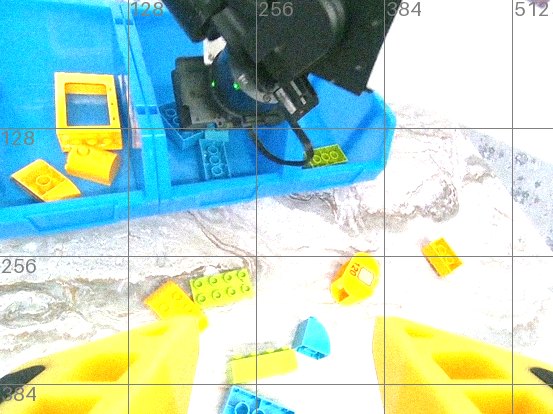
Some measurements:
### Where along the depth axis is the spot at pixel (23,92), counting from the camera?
40.7cm.

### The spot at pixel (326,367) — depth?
36.0cm.

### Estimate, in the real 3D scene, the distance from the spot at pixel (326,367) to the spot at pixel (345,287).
8.7cm.

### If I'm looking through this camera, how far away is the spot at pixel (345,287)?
38.2cm.

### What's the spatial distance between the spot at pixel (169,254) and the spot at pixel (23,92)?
27.3cm.

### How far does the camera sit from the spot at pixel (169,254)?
37.0cm.

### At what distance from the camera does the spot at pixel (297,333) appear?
36.5cm.

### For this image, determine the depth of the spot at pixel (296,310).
38.3cm.

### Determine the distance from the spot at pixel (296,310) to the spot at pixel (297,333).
2.6cm.

